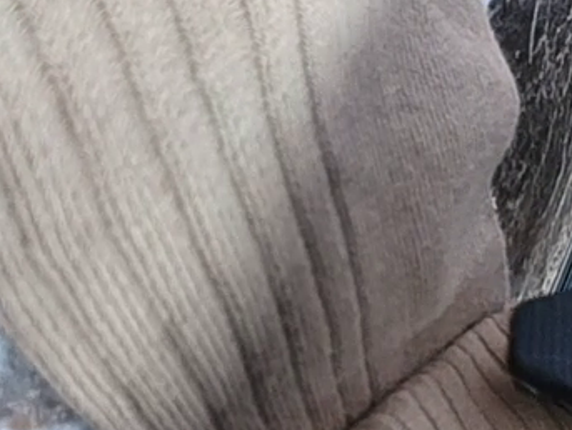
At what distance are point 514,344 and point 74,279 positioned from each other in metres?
0.071

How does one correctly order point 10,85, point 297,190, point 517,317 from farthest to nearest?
point 517,317, point 297,190, point 10,85

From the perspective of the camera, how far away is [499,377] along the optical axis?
3.56 inches

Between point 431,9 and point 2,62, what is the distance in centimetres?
5.7

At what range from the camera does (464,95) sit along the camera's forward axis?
8.5 cm

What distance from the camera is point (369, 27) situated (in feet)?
0.217

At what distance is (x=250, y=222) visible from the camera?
0.200 feet

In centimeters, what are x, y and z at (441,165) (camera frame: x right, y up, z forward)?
(2.3, 0.8, 8.5)

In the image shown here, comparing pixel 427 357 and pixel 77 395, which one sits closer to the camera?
pixel 77 395

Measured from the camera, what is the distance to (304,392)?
75 millimetres

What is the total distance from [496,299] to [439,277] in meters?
0.024

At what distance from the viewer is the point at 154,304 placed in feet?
0.177

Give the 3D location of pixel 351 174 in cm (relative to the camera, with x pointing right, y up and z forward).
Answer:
(0.8, 0.5, 7.0)

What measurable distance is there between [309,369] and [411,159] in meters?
0.032

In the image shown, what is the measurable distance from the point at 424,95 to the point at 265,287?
0.035m

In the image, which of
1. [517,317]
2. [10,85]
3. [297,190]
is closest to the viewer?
[10,85]

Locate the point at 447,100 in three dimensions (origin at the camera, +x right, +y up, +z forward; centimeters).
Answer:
(2.4, 1.7, 8.2)

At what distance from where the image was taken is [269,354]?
68 millimetres

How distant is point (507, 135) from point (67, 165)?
3.07 inches

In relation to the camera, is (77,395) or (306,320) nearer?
(77,395)

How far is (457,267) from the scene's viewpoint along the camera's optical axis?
0.096 metres

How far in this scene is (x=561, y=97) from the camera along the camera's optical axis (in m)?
0.130
